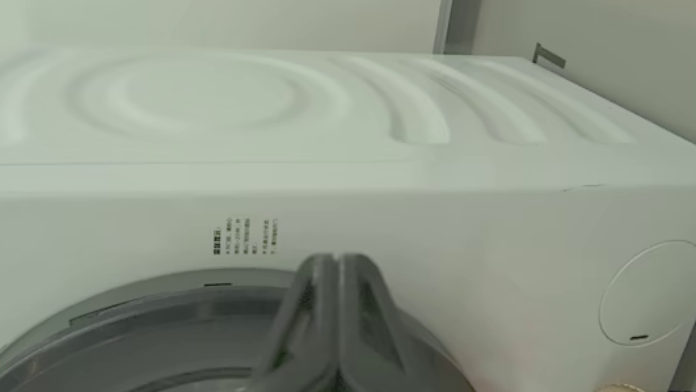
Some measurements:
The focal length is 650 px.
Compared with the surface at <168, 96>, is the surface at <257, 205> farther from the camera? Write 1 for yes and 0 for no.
0
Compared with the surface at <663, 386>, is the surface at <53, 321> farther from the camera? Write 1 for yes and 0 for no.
0
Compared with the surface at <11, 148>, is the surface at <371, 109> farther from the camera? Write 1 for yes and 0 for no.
1
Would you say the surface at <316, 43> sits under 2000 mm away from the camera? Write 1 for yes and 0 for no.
1
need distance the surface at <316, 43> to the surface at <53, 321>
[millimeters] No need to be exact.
~689 mm
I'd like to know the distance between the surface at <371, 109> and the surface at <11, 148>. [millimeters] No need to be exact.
~307 mm
